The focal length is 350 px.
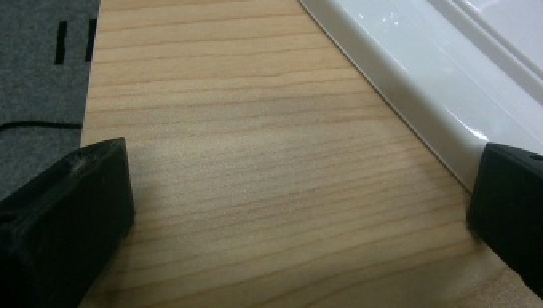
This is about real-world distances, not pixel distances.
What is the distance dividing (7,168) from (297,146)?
31.83 inches

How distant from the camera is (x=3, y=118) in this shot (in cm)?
74.4

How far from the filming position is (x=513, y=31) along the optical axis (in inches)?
4.67

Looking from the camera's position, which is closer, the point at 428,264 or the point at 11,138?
the point at 428,264

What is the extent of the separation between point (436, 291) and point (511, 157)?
0.04m

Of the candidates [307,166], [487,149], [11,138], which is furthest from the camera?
[11,138]

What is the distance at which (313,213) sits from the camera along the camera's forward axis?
0.328 ft

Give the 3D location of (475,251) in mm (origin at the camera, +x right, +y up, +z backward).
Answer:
(56, -27, -96)

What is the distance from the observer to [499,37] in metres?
0.12

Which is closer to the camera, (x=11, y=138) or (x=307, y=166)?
(x=307, y=166)

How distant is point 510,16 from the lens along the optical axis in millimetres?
121

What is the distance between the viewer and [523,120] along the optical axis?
0.11 m

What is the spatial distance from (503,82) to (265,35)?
82mm

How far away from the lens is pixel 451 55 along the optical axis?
0.12 meters

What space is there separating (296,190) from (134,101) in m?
0.06

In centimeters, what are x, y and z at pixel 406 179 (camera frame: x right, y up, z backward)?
(4.0, -0.8, -10.4)

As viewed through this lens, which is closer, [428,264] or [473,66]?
[428,264]

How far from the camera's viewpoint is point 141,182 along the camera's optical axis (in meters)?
0.10

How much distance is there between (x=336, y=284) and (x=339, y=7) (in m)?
0.09

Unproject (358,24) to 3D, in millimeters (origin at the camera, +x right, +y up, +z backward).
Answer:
(28, 42, -111)

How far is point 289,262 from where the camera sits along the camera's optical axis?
0.10 meters

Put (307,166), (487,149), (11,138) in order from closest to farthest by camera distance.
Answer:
1. (487,149)
2. (307,166)
3. (11,138)
